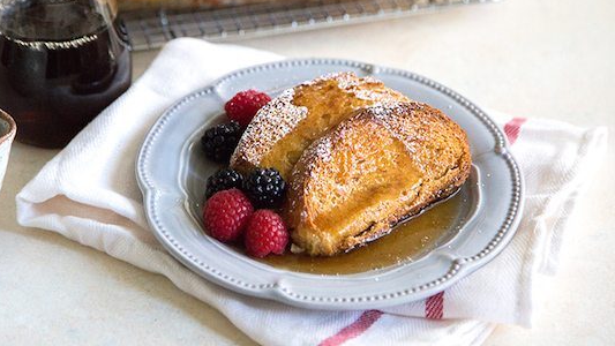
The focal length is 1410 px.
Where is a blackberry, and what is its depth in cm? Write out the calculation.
Location: (264, 188)
Edges: (245, 177), (283, 200)
Size in pixels = sqrt((283 - 245)^2 + (200 - 177)^2) = 44 px
Physical size ≈ 2.4 cm
Depth = focal length * physical size / size in pixels = 1410 * 2.4 / 44 = 76.9 cm
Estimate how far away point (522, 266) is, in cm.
74.6
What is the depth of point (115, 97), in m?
0.86
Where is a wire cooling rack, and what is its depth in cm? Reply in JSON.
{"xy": [299, 16], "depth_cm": 98.0}
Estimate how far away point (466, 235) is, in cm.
75.6
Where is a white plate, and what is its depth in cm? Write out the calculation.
Location: (358, 291)
Edges: (140, 180), (520, 211)
Size in pixels = sqrt((520 - 140)^2 + (211 - 180)^2) = 381 px
Physical size ≈ 21.0 cm
Depth = focal length * physical size / size in pixels = 1410 * 21.0 / 381 = 77.7 cm
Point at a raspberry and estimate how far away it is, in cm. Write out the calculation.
Location: (227, 215)
Edges: (217, 239), (238, 189)
Size in pixels = sqrt((238 - 217)^2 + (239 - 189)^2) = 54 px
Physical size ≈ 2.9 cm
Depth = focal length * physical size / size in pixels = 1410 * 2.9 / 54 = 75.7 cm
